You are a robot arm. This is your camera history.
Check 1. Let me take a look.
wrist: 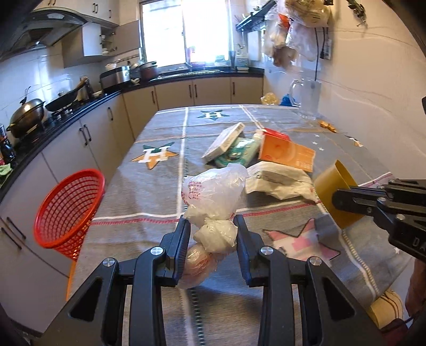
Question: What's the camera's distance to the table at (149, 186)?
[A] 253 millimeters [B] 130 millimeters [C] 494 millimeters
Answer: [A]

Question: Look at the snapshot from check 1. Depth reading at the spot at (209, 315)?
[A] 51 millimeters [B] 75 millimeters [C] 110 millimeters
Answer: [C]

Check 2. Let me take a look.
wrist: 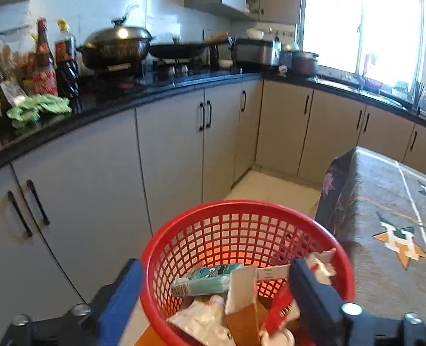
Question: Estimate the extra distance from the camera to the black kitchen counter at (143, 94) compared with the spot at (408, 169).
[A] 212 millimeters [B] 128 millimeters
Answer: [A]

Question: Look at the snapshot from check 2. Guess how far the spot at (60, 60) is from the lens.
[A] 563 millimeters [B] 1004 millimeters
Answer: [A]

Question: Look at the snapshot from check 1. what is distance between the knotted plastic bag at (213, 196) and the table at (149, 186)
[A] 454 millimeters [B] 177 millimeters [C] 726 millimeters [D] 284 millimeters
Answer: [B]

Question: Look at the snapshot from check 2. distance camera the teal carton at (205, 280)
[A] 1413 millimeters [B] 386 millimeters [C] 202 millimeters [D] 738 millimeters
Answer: [C]

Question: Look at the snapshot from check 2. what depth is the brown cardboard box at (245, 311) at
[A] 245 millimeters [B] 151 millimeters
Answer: [B]

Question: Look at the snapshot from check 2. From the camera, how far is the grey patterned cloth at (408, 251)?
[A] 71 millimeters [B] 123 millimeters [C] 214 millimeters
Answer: [C]

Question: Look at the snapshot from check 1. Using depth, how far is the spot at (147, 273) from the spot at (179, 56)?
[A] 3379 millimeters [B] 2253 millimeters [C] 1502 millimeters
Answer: [B]

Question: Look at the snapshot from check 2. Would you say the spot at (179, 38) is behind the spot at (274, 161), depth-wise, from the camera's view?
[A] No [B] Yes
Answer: [A]

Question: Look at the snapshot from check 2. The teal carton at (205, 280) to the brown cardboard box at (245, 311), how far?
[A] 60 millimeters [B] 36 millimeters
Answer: [A]

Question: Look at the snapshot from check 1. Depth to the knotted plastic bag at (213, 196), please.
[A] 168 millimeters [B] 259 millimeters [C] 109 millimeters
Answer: [C]

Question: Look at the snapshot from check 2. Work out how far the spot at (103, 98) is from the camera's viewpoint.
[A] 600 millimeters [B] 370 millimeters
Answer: [A]

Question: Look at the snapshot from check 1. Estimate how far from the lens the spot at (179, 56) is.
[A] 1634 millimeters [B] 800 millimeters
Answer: [A]

